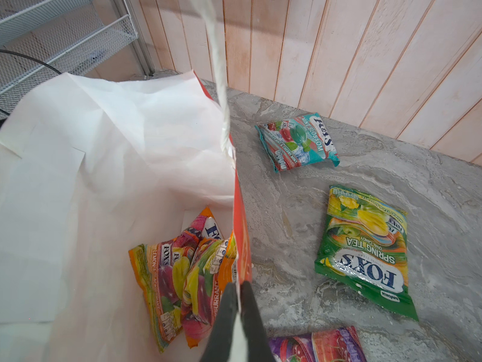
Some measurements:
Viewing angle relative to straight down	31°
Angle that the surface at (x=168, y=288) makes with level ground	30°
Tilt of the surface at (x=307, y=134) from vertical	86°
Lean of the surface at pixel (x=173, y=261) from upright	66°
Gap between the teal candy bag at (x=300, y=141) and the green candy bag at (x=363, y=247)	4.9 cm
